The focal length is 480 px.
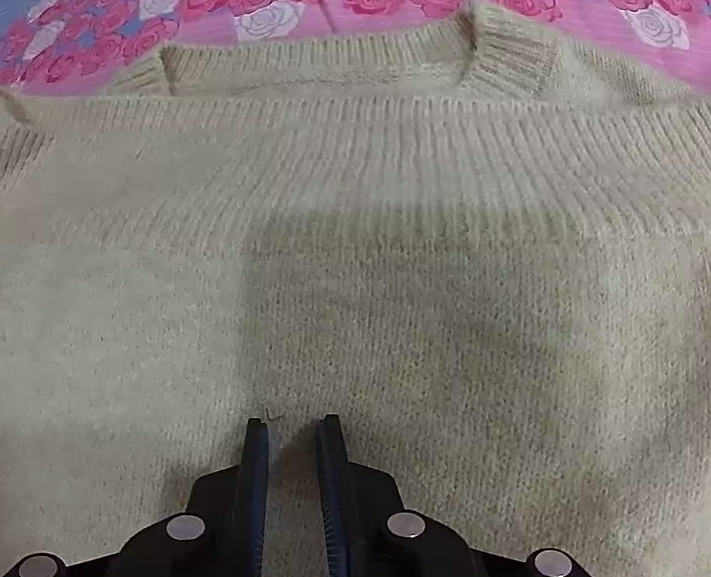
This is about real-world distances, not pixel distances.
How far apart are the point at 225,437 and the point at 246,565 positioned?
57 mm

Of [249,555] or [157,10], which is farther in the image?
[157,10]

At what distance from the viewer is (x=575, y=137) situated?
0.15 metres

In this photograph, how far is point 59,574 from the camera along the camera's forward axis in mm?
54

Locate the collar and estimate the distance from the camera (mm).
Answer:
[511,43], 164 mm

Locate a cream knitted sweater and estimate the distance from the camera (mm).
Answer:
[364, 291], 134 mm

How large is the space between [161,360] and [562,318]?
0.12m

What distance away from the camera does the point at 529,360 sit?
119 mm

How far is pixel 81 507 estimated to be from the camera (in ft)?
0.39

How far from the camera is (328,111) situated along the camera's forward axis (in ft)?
0.55

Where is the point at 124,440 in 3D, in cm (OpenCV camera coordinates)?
(-6.9, 4.6, 12.7)

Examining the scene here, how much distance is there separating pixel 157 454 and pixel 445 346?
0.09 metres

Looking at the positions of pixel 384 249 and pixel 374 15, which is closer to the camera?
pixel 384 249

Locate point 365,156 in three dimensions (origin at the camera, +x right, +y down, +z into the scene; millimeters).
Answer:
(4, -44, 156)

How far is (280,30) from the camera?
0.20 metres

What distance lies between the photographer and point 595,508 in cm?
10.4

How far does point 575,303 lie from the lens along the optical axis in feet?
0.40

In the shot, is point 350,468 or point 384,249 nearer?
point 350,468

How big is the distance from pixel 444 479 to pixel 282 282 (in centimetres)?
7.1
